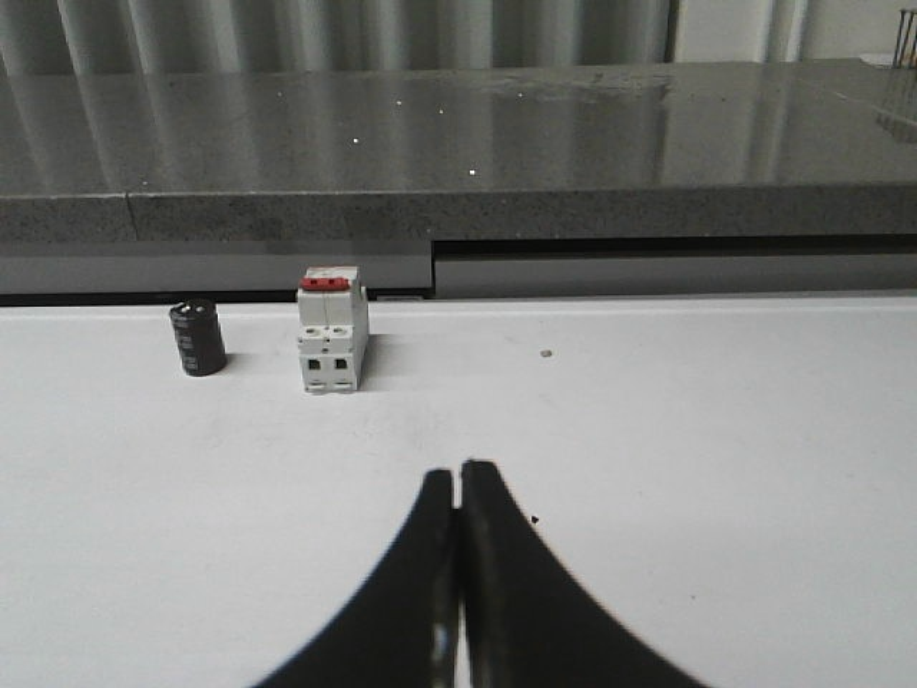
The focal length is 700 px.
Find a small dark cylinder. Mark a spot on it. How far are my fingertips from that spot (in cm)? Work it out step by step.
Where the fingertips would meet: at (471, 521), depth ≈ 11.7 cm
Small dark cylinder: at (195, 326), depth ≈ 47.5 cm
Ahead = object depth - fingertip depth = 47.5 - 11.7 = 35.8 cm
Right of the fingertips ≈ -17.6 cm
Down from the fingertips ≈ -3.3 cm
Straight-line distance = √(ahead² + right² + down²) = √(35.8² + (-17.6)² + (-3.3)²) = 40.0 cm
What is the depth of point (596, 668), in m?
0.062
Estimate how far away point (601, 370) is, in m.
0.484
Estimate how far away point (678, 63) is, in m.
1.002
